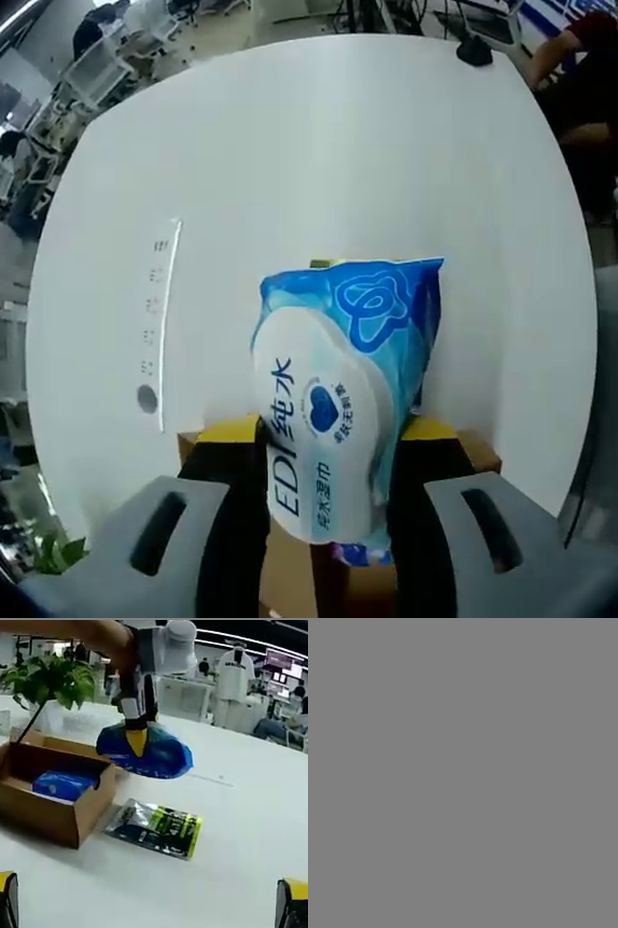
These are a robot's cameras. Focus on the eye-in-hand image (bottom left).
The distance between the lens and the potted plant at (47, 682) is 673 millimeters.
The estimated depth of pixel (211, 629) from the camera is 5270 millimeters.
Between pixel (71, 688) and the open cardboard shoe box at (33, 809), the greater distance from the camera belongs to pixel (71, 688).
